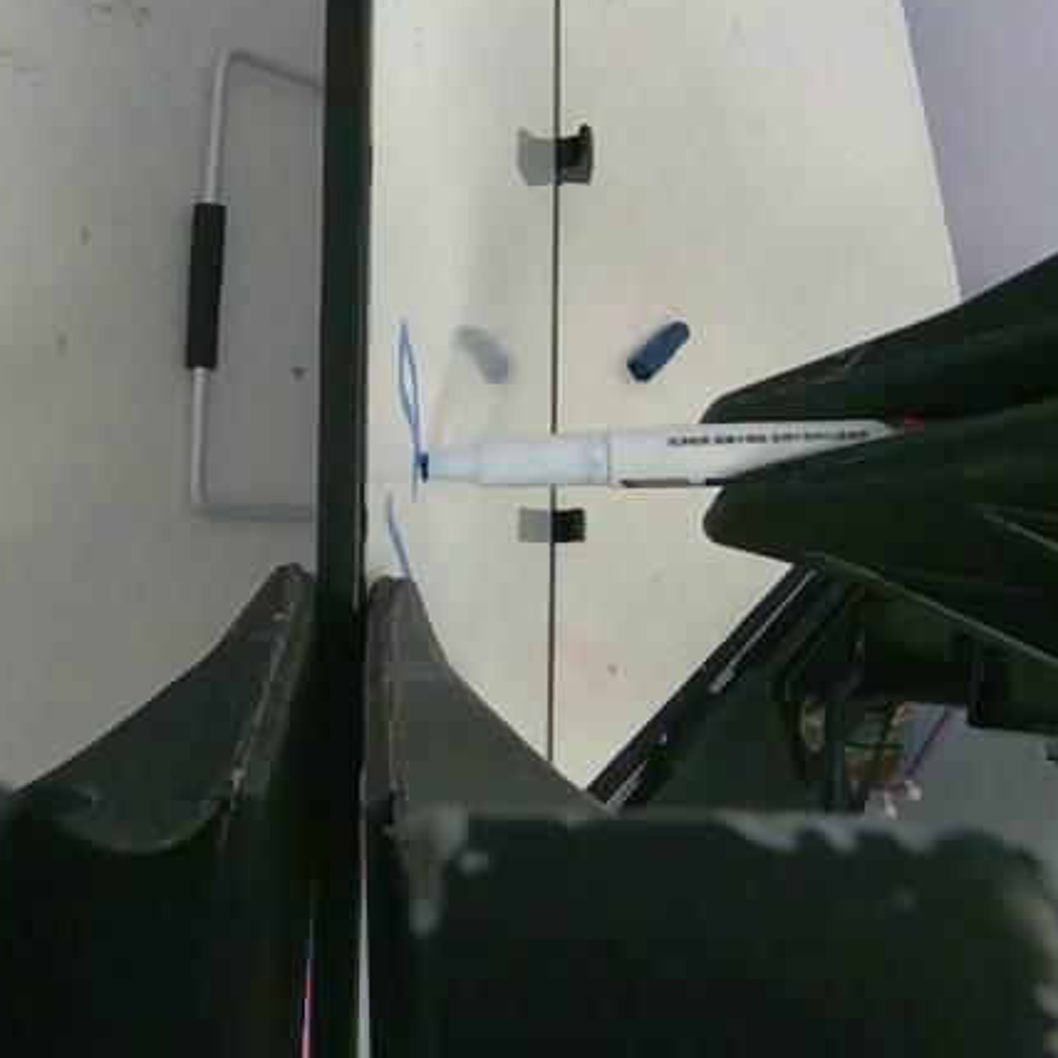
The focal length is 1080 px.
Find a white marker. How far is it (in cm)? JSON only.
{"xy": [655, 457], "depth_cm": 17.0}
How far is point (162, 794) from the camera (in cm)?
7.6
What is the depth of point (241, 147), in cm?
35.3
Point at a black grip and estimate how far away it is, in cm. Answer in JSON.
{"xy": [209, 216], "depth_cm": 34.3}
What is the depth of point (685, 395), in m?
0.523
